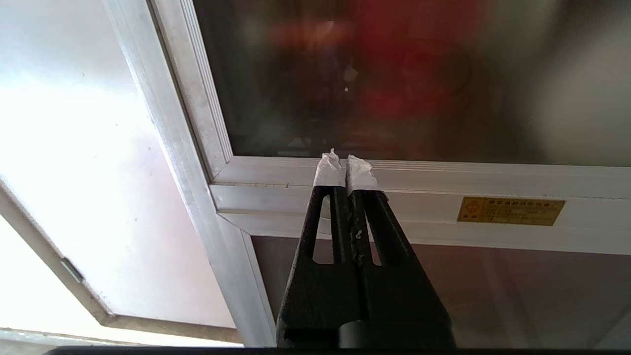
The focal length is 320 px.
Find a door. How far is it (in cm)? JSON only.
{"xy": [395, 73], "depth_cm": 27.5}
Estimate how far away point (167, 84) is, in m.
0.277
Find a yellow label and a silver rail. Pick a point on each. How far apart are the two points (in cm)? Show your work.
Yellow label: pixel (510, 210), depth ≈ 31.6 cm
Silver rail: pixel (443, 172), depth ≈ 31.3 cm
Difference across the image ≈ 7.8 cm
Depth difference = 31.6 - 31.3 = 0.3 cm
Straight-line distance = √(difference across the image² + depth difference²) = √(7.8² + 0.3²) = 7.8 cm
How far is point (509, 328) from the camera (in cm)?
44.5
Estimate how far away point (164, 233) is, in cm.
76.3
